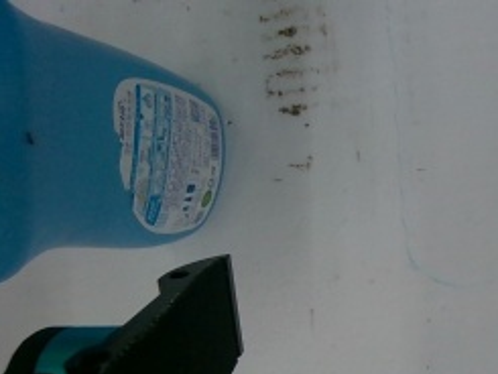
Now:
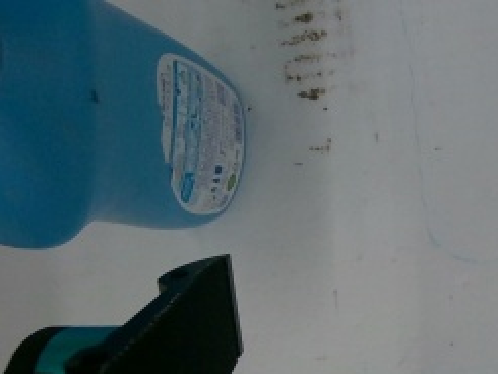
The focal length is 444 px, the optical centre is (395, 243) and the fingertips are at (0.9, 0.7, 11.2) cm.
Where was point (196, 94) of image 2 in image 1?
[163, 116]
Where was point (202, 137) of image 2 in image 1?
[170, 158]
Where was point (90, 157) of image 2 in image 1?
[25, 199]
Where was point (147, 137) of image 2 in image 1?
[101, 167]
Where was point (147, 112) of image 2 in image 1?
[101, 142]
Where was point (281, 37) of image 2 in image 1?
[264, 51]
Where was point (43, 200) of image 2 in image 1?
out of view
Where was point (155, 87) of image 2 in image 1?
[111, 115]
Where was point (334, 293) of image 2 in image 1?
[310, 312]
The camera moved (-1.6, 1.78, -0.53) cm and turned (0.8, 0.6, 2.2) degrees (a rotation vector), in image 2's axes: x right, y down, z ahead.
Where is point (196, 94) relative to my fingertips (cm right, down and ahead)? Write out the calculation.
Match in image 1: (163, 116)
Lens distortion: small
With the camera's turn undone = (163, 116) rotated by (-0.8, -0.6, -2.2) degrees = (153, 131)
Shift in x = 153 - 196 = -43 px
Pixels from centre = 153 - 395 = -242 px
Depth = (focal length * move right - pixels from centre * move ahead) / shift = (444 * (-1.6) - (-242) * (-0.53)) / (-43) = (-710.4 - 128.26) / (-43) = -838.66 / (-43) = 19.5 cm
Right of the camera = (x - centre x) * depth / focal length = (196 - 395) * 19.5 / 444 = -8.7 cm
Down from the camera = (y - centre y) * depth / focal length = (94 - 243) * 19.5 / 444 = -6.5 cm
From the fingertips = (right, down, depth) - fingertips = (-8.7, -6.5, 19.5) - (0.9, 0.7, 11.2) = (-9.6, -7.2, 8.3) cm
Between the fingers? no
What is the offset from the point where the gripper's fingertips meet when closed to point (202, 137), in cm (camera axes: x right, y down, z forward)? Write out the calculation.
Match in image 1: (170, 158)
Lens distortion: small
With the camera's turn undone = (170, 158) rotated by (-0.8, -0.6, -2.2) degrees = (162, 173)
Shift in x = 162 - 202 = -40 px
Pixels from centre = 162 - 395 = -233 px
Depth = (focal length * move right - pixels from centre * move ahead) / shift = (444 * (-1.6) - (-233) * (-0.53)) / (-40) = (-710.4 - 123.49) / (-40) = -833.89 / (-40) = 20.8 cm
Right of the camera = (x - centre x) * depth / focal length = (202 - 395) * 20.8 / 444 = -9.0 cm
Down from the camera = (y - centre y) * depth / focal length = (137 - 243) * 20.8 / 444 = -5.0 cm
From the fingertips = (right, down, depth) - fingertips = (-9.0, -5.0, 20.8) - (0.9, 0.7, 11.2) = (-9.9, -5.7, 9.6) cm
Between the fingers? no
